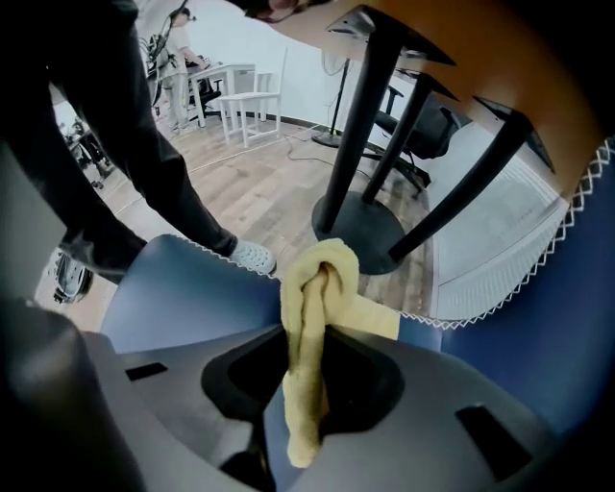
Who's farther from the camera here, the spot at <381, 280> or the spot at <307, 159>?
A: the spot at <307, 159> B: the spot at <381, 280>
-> A
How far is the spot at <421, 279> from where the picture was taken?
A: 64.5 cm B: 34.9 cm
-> A
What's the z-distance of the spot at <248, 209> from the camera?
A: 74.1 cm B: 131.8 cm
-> A
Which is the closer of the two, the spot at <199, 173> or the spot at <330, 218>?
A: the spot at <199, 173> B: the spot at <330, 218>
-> B
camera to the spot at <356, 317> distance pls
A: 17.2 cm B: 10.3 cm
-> B
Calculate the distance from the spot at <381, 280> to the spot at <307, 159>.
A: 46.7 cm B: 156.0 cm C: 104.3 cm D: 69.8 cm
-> C
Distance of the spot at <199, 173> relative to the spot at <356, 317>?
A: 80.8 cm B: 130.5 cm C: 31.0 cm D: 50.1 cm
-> B
